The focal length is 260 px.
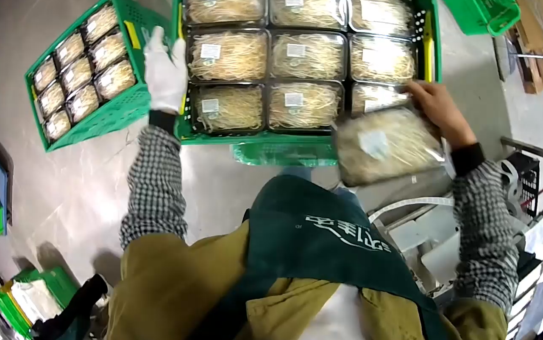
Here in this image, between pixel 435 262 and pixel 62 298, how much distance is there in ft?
9.135

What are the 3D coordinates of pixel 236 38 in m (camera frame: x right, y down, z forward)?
(-0.071, -0.275, 0.499)

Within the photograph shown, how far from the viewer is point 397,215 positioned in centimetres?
153.8

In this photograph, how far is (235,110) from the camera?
1.961 feet

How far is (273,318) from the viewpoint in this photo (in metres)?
0.187

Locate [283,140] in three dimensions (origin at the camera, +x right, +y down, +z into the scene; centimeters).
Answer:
(2.8, -6.6, 58.3)

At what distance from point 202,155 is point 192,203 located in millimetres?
294

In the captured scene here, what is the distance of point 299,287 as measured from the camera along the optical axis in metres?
0.235

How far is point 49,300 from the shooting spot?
4.566 ft

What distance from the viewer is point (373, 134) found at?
1.279 ft

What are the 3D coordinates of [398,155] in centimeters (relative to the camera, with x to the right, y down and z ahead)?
(19.6, -2.3, 37.2)

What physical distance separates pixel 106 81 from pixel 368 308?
952 millimetres

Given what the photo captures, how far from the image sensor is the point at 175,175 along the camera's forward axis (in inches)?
16.30

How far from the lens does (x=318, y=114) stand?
597 millimetres

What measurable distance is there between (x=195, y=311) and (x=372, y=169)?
31.6 cm

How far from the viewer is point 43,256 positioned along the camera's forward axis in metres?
1.471

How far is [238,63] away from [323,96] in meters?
0.207

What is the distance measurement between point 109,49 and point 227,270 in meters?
0.858
